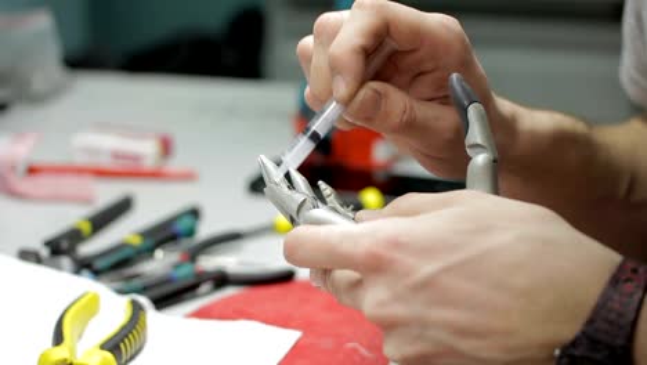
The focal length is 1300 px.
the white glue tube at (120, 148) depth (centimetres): 105.9
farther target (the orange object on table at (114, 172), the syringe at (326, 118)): orange object on table
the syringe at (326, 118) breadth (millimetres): 11
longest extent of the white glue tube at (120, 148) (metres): 0.080
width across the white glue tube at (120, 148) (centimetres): 2.7
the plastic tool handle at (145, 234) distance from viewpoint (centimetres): 90.5
